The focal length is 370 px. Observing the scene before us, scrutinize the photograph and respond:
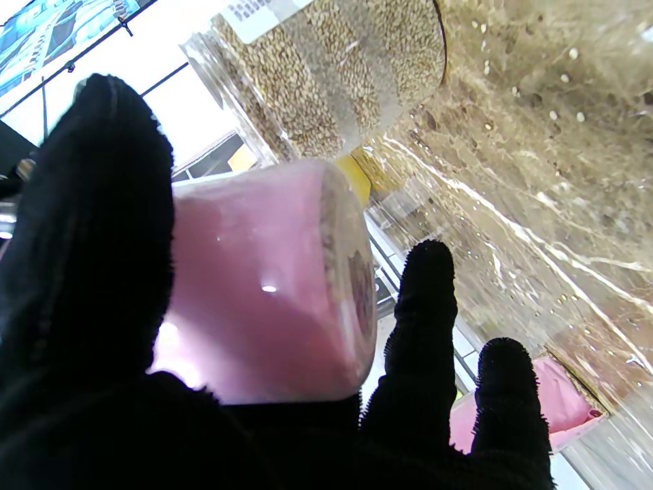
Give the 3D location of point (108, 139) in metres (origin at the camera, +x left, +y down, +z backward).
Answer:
(0.037, -0.018, -0.059)

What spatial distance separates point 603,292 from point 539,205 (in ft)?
0.150

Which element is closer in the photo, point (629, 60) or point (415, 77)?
point (629, 60)

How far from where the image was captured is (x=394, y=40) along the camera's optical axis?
13.4 cm

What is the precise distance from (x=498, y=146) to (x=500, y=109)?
0.021 m

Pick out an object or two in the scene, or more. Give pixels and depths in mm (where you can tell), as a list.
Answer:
- pink cup (266, 285)
- grain jar (329, 75): 130 mm

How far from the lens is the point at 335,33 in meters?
0.127

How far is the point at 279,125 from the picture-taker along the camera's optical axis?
0.132 metres

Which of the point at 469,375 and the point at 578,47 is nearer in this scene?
the point at 578,47

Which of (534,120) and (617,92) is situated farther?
(534,120)

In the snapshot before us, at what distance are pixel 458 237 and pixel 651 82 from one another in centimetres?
20.2

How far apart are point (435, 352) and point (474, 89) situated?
0.107 m

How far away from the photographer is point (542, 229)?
0.592 ft

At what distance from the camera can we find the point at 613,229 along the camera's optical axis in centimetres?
13.8

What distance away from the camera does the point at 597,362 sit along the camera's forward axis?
0.712 feet

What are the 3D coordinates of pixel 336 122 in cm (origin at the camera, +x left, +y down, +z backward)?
(-0.3, -4.5, -13.8)

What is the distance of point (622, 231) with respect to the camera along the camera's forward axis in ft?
0.445

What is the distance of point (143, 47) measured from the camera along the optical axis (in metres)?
1.878
